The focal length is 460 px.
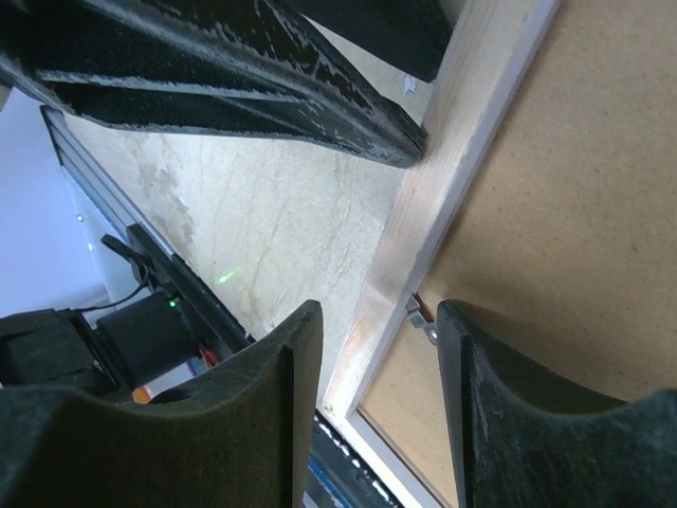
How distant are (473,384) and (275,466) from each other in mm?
40

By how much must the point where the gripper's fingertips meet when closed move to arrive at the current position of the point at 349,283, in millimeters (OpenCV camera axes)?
(-8, -5, 58)

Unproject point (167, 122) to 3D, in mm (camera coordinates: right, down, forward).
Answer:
(-40, -31, 112)

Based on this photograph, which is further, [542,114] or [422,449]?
[422,449]

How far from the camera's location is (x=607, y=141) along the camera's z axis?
9.0cm

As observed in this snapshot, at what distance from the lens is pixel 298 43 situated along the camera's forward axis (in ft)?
0.26

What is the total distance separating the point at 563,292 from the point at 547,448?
7.3 centimetres

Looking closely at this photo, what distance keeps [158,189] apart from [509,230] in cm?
30.1

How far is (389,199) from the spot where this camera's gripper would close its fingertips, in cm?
4.0

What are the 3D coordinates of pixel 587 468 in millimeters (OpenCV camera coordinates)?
(26, 23, 45)

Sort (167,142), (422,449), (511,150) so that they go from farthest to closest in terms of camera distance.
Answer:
(167,142) → (422,449) → (511,150)

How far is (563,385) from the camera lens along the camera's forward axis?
0.246ft

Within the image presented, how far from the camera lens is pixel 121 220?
47.4cm

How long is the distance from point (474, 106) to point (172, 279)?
332 millimetres

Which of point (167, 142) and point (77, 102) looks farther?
point (167, 142)

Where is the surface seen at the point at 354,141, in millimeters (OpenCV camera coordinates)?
(4, -26, 108)

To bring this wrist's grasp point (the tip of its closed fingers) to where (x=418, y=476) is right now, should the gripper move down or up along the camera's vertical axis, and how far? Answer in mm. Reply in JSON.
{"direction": "down", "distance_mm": 88}

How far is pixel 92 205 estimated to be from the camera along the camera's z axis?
0.52 m

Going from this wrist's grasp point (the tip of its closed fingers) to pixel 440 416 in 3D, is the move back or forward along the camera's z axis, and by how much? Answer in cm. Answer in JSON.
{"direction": "forward", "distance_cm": 2.8}

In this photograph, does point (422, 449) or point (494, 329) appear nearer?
point (494, 329)

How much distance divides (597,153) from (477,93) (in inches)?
1.13

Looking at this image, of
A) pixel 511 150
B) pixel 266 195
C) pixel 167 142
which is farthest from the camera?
pixel 167 142

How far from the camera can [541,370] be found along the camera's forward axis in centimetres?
8.4

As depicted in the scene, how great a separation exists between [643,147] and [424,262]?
0.227ft

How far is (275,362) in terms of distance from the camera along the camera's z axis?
9.3 cm

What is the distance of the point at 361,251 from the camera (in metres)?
0.19

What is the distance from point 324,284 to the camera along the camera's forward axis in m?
0.22
